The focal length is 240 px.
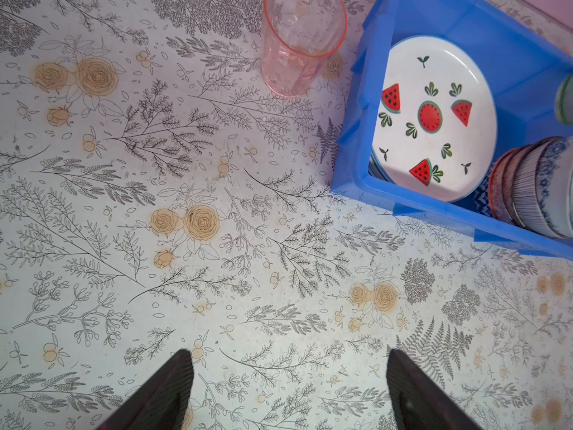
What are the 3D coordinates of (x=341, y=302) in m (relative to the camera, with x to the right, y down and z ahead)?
(0.074, 0.111, 0.318)

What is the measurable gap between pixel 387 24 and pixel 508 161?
0.226 meters

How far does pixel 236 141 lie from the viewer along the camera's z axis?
303mm

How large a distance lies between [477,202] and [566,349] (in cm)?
33.8

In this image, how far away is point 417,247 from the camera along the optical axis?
13.90 inches

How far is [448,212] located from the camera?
0.250 m

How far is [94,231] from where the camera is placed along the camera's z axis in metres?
0.260

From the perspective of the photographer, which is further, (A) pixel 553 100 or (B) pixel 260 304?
(A) pixel 553 100

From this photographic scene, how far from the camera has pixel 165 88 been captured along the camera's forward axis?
28.9 cm

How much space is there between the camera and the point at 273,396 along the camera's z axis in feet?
0.945

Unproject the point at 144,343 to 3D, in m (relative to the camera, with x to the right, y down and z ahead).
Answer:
(-0.156, 0.132, 0.261)

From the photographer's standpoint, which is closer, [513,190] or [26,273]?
[26,273]

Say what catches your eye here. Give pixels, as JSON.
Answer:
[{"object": "pink tumbler", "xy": [301, 48]}]

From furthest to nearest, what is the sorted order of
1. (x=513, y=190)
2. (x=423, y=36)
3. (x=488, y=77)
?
(x=488, y=77), (x=423, y=36), (x=513, y=190)

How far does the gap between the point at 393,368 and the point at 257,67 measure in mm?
334

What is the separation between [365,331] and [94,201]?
35.8 centimetres

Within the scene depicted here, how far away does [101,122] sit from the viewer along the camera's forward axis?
270 millimetres

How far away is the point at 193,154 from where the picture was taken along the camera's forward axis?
290 millimetres
